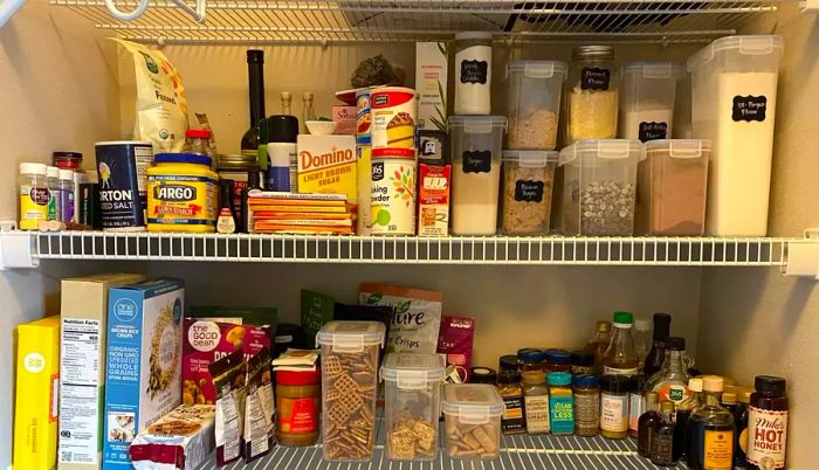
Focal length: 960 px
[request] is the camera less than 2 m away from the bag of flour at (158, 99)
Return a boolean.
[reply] True
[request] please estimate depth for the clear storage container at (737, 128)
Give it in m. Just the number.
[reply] 1.49
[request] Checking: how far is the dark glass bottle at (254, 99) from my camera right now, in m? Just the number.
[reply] 1.69
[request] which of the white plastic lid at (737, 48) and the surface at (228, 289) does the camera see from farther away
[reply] surface at (228, 289)
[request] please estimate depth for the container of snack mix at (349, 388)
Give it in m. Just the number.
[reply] 1.53
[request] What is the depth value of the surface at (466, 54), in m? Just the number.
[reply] 1.57
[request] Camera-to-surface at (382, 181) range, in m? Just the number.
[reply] 1.48
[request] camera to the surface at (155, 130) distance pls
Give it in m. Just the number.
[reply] 1.58
